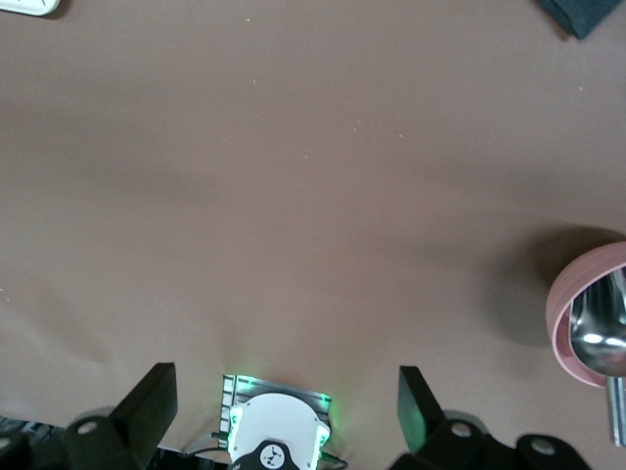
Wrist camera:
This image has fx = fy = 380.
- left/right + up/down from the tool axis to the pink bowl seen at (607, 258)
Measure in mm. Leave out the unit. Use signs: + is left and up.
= -333, +6
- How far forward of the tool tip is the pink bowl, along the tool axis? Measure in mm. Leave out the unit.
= 246
